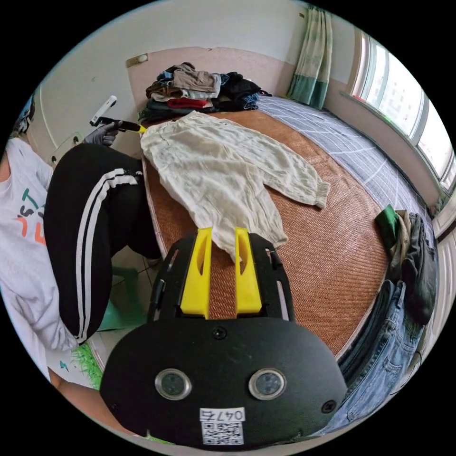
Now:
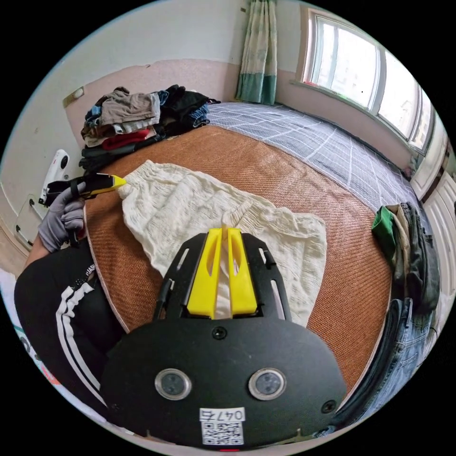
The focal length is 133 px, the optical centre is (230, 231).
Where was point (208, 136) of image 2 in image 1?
[254, 117]
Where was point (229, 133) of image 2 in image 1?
[272, 119]
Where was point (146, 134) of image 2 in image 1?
[204, 104]
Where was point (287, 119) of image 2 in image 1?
[329, 124]
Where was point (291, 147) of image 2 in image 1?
[321, 141]
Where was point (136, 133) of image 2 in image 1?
[197, 101]
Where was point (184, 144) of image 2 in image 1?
[233, 118]
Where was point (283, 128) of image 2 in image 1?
[321, 128]
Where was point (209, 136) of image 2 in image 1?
[255, 118]
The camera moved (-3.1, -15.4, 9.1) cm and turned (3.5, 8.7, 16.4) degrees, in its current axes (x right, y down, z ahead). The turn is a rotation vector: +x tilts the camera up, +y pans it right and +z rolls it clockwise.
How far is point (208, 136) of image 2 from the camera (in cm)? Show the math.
Same point in image 1: (254, 117)
Lens distortion: too large to triangulate
Depth by eye ≈ 52.1 cm
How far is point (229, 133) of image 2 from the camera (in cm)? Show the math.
Same point in image 1: (272, 119)
Lens distortion: too large to triangulate
Depth by eye ≈ 54.9 cm
